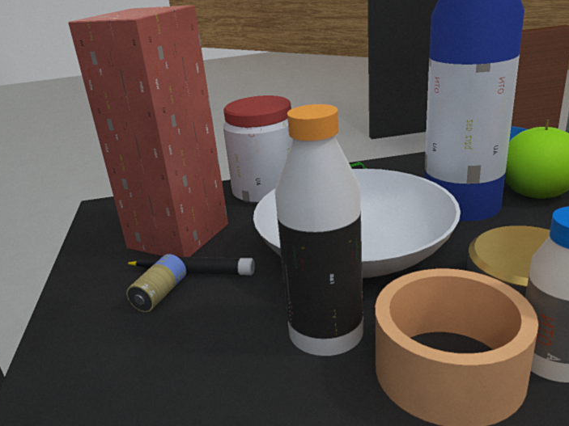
how far away is the bottle at (566, 297) from the camera in this shot
[A] 7 inches [B] 12 inches [C] 21 inches
Answer: [B] 12 inches
The marker at (209, 265) is how far from the camera?
[A] 171 inches [B] 18 inches [C] 38 inches [D] 81 inches
Answer: [B] 18 inches
How far apart, point to point, are the point at (508, 204) and the box at (154, 125)?
[A] 8 inches [B] 14 inches [C] 5 inches
Answer: [B] 14 inches
Judging by depth only, is the box at (154, 125) nearer to the viewer than the point at (372, 390)?
[A] No [B] Yes
Answer: [A] No
Under 9 inches from the camera, the point at (415, 382)?
[A] No [B] Yes
Answer: [A] No
